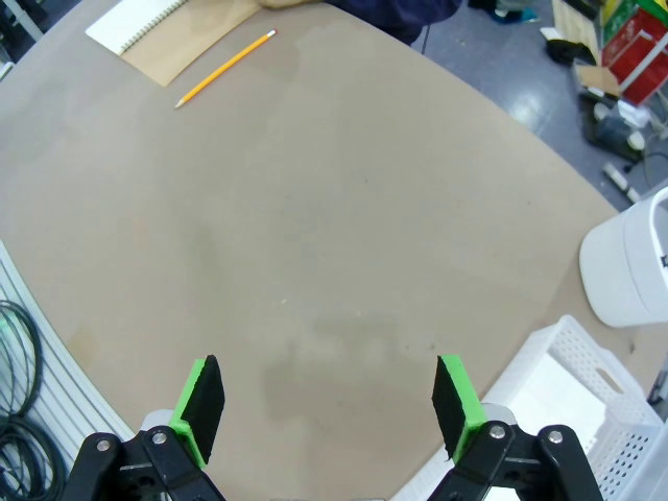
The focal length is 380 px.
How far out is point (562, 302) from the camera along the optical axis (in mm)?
383

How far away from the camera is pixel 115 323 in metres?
0.38

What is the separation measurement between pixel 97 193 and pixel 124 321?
0.569 ft

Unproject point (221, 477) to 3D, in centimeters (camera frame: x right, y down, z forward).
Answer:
(-12.0, 23.3, 34.6)

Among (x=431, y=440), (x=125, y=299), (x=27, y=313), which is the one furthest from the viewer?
(x=27, y=313)

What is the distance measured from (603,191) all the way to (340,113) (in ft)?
4.96

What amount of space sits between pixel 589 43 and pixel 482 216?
208.1cm

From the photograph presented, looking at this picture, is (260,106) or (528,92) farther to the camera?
(528,92)

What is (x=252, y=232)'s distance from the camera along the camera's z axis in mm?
404

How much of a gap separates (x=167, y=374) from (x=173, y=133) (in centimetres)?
29.3

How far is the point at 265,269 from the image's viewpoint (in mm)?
395

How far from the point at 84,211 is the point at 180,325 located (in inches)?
8.21

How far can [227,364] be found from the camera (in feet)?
1.23

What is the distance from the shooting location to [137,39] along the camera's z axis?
0.48 metres

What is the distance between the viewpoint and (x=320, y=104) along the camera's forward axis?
0.44m

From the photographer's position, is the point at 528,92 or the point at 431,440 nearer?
the point at 431,440

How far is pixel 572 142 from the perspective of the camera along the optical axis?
4.654 ft

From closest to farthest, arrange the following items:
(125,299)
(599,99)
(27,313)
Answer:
1. (125,299)
2. (27,313)
3. (599,99)

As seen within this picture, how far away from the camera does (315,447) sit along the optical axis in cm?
35.4

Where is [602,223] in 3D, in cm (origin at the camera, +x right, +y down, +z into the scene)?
(31.7, -4.2, 36.9)

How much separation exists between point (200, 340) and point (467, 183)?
1.130ft

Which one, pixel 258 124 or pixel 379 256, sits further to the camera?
pixel 258 124

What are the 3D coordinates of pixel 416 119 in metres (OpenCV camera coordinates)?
(0.100, -0.171, 0.435)
